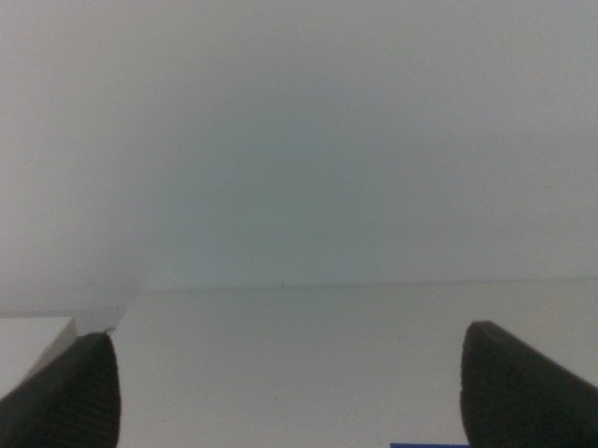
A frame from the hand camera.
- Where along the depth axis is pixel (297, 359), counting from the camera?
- About 522mm
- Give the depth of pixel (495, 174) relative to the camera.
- About 611mm
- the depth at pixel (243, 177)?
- About 614mm
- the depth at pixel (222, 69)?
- About 575mm
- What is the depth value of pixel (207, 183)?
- About 616mm
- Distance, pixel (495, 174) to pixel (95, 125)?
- About 430mm
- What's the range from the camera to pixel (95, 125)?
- About 596mm
